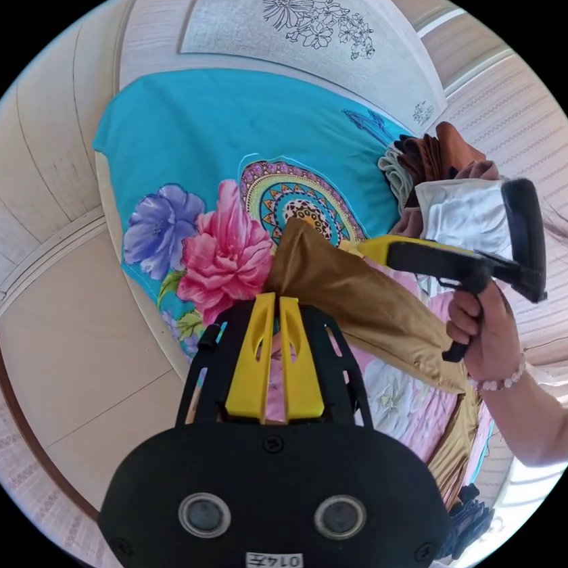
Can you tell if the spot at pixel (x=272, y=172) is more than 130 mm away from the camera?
Yes
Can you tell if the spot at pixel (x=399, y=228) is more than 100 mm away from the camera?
Yes
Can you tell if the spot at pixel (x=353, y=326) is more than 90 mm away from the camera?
Yes
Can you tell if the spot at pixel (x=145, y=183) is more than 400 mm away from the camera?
No
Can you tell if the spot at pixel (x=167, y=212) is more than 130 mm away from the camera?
Yes
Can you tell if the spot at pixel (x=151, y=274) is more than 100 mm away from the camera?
Yes
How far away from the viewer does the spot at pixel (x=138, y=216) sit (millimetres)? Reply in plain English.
165 mm or so.
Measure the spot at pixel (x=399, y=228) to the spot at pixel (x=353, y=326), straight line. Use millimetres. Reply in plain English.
Best guess: 238 mm.
